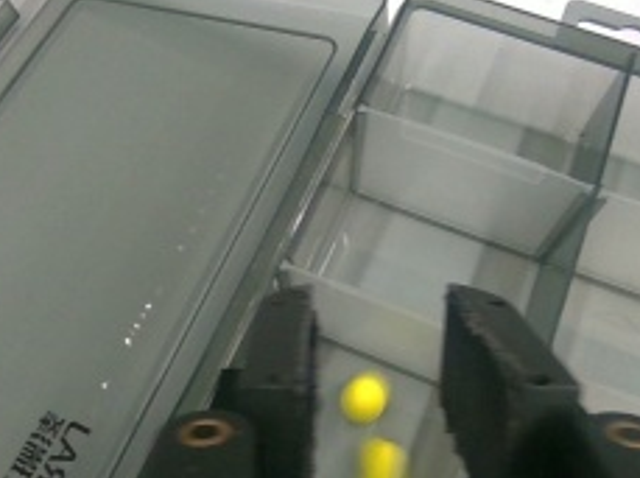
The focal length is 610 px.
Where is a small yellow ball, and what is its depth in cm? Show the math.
Position in the image: (364, 398)
Endpoints: (343, 387), (383, 407)
Size in pixels = √((383 - 343)² + (407 - 387)²) = 45 px
Actual size ≈ 1.1 cm
Depth = focal length · actual size / size in pixels = 610 · 1.1 / 45 = 14.9 cm
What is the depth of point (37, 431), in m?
0.17
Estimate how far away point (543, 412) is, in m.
0.07
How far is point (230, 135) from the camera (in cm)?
20.4
